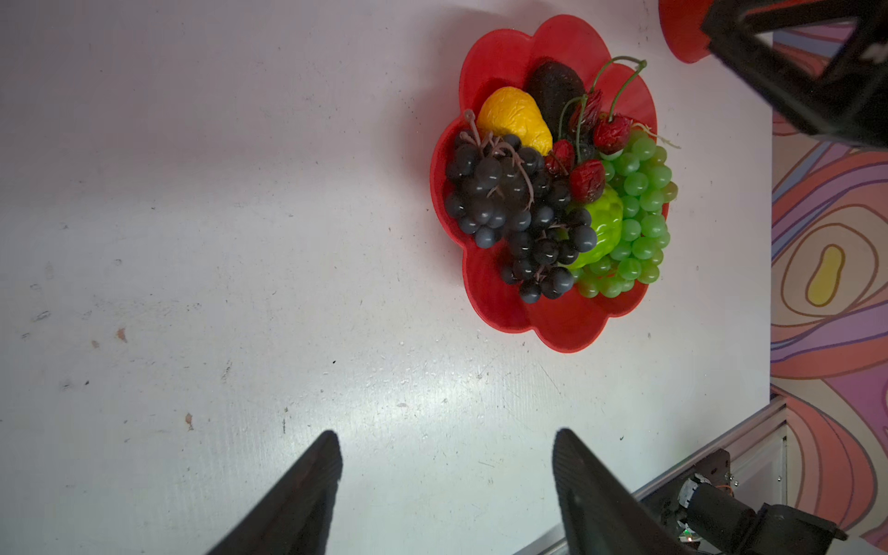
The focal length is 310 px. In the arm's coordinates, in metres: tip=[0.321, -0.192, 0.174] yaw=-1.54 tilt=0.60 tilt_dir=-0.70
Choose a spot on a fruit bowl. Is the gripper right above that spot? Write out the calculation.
Fruit bowl: at (569, 320)
Going straight down, the gripper lands at: (354, 337)
Error right in the picture: about 0.186 m
Error up in the picture: about 0.004 m
Picture right, in the arm's axes = (cos(yaw), sin(yaw)) = (cos(-1.54), sin(-1.54)) = (0.031, -1.000)
Picture up, in the arm's axes = (-sin(yaw), cos(yaw)) = (1.000, 0.031)
Move = error right * picture right + error up * picture up = 0.186 * (0.031, -1.000) + 0.004 * (1.000, 0.031) = (0.010, -0.186) m
Goal = tip + move = (0.321, -0.192) + (0.010, -0.186) = (0.331, -0.378) m
Distance to move = sqrt(0.010^2 + (-0.186)^2) = 0.186 m
Lined up (within 0.02 m)? 0.186 >= 0.02, so no
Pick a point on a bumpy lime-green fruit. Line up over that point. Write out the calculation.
Bumpy lime-green fruit: at (606, 211)
Going straight down, the gripper lands at: (354, 337)
Error right in the picture: about 0.181 m
Error up in the picture: about 0.091 m
Picture right, in the arm's axes = (cos(yaw), sin(yaw)) = (cos(-1.54), sin(-1.54)) = (0.031, -1.000)
Picture up, in the arm's axes = (-sin(yaw), cos(yaw)) = (1.000, 0.031)
Move = error right * picture right + error up * picture up = 0.181 * (0.031, -1.000) + 0.091 * (1.000, 0.031) = (0.097, -0.178) m
Goal = tip + move = (0.321, -0.192) + (0.097, -0.178) = (0.418, -0.370) m
Distance to move = sqrt(0.097^2 + (-0.178)^2) = 0.203 m
Lined up to begin with (within 0.02 m)? 0.203 >= 0.02, so no
